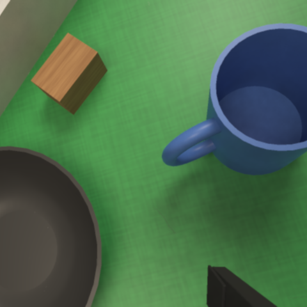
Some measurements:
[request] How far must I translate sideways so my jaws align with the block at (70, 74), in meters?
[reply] Left: 0.024 meters.
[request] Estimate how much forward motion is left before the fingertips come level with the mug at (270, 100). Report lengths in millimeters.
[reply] Roughly 125 millimeters.
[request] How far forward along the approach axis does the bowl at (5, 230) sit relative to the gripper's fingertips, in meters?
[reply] Roughly 0.147 meters.
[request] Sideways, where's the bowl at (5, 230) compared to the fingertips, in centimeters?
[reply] Left: 7.9 centimeters.
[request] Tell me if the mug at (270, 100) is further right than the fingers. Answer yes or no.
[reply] Yes.
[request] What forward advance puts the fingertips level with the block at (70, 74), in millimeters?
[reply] Roughly 137 millimeters.
